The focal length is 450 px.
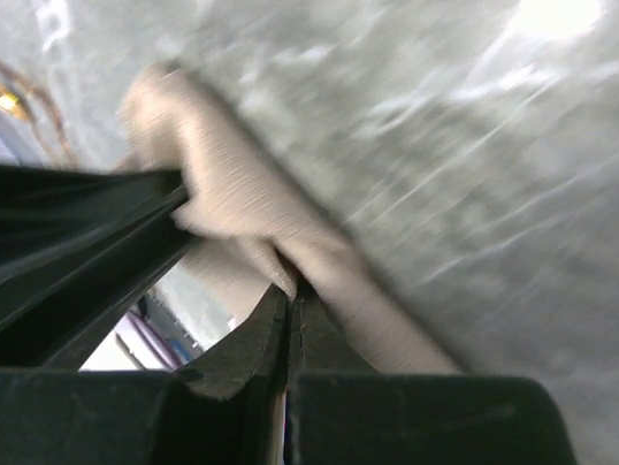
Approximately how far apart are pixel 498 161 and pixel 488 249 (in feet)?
0.07

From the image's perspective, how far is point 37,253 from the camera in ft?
0.42

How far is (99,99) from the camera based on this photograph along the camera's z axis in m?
0.23

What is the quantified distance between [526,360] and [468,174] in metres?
0.05

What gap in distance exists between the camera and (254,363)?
0.08 metres

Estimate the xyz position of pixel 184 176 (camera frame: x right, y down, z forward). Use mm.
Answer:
(-41, -18, 150)

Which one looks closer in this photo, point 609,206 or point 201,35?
point 609,206

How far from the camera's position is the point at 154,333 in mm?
479

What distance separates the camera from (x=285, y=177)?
0.438ft

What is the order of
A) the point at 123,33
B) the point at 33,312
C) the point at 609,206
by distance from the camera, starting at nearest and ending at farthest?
the point at 609,206
the point at 33,312
the point at 123,33

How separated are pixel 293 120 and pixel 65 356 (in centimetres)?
10.1

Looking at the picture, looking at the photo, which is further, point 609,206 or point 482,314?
point 482,314

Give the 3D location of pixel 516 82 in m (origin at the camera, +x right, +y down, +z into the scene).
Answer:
(0.033, -0.024, 0.072)

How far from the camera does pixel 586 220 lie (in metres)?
0.07

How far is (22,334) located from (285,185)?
0.09m

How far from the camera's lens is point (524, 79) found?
0.07 metres

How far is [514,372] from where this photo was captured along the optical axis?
10.8 cm

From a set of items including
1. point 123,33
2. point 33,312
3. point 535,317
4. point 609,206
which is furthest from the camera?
point 123,33

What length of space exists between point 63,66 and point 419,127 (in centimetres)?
22.8

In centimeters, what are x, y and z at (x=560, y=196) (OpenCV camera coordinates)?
(4.3, -0.6, 7.6)

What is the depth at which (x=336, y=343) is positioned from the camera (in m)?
0.09

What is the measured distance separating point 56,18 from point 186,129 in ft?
0.44
